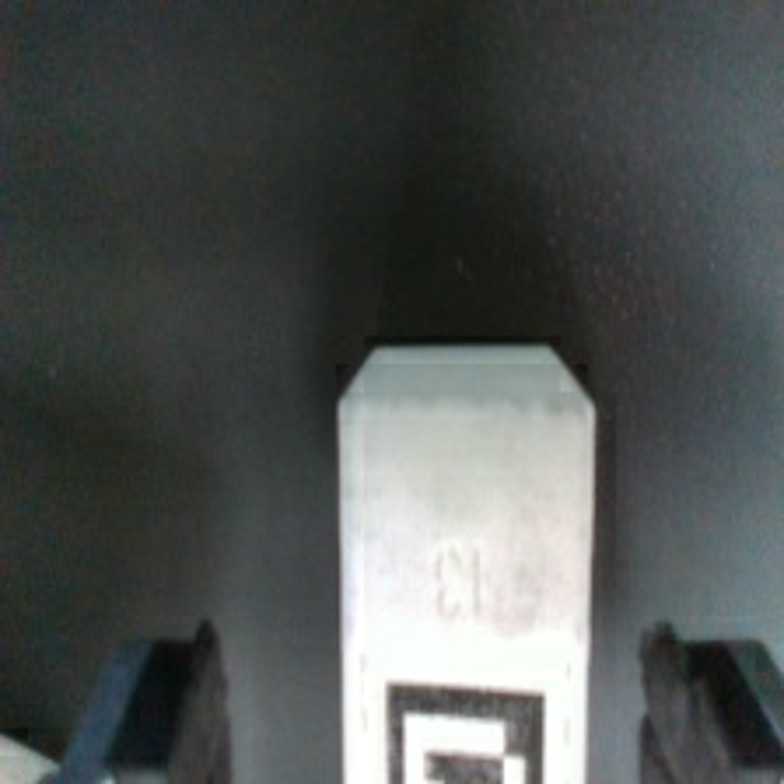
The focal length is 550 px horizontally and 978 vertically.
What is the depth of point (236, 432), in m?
0.102
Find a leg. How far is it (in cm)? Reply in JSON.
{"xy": [463, 491], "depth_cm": 7.2}
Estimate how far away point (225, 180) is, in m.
0.099
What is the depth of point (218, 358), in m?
0.101
